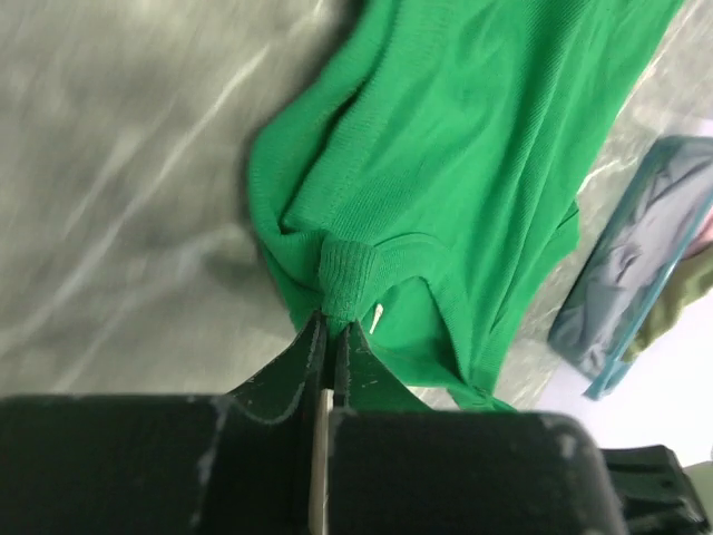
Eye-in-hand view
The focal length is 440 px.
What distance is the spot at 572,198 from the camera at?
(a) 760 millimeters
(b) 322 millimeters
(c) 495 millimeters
b
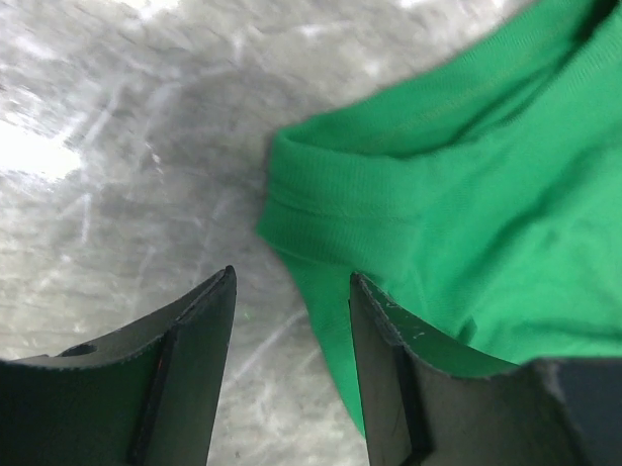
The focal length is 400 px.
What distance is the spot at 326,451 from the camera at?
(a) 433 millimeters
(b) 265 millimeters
b
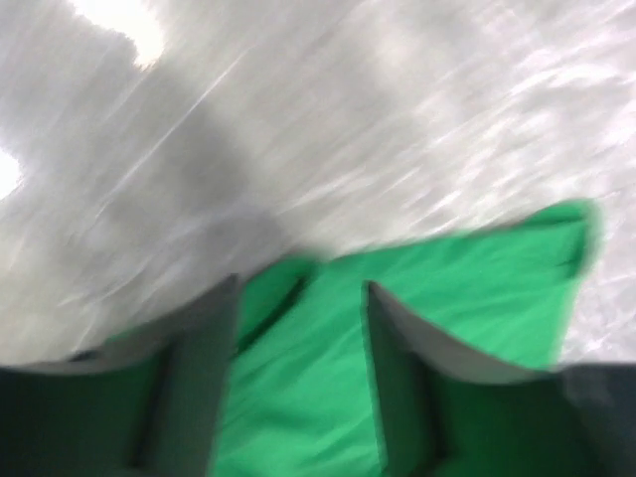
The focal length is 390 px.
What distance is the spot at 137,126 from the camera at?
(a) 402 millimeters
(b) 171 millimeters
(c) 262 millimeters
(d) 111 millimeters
b
